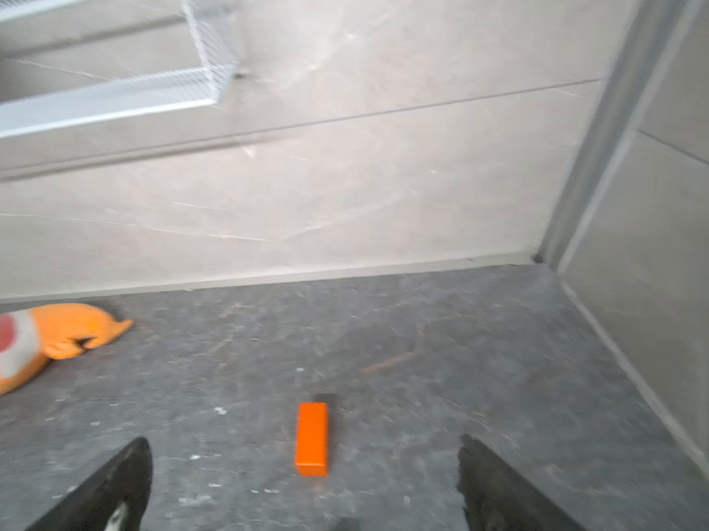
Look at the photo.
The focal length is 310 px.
- end effector aim correction toward the orange brick: 1 millimetre to the left, 192 millimetres down
- jaw tips to the orange brick forward along the approach axis: 132 millimetres
